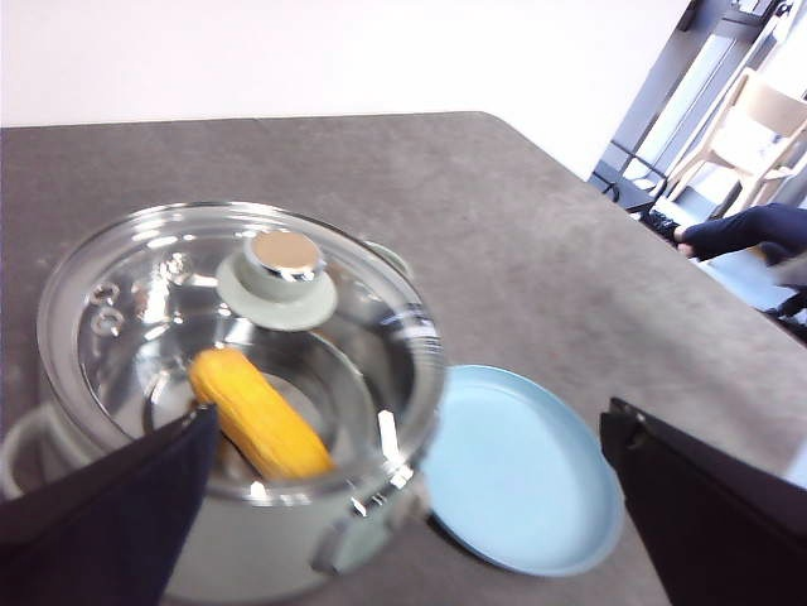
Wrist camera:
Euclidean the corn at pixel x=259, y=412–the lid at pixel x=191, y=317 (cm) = 12.6
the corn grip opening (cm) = 3.9
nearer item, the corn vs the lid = corn
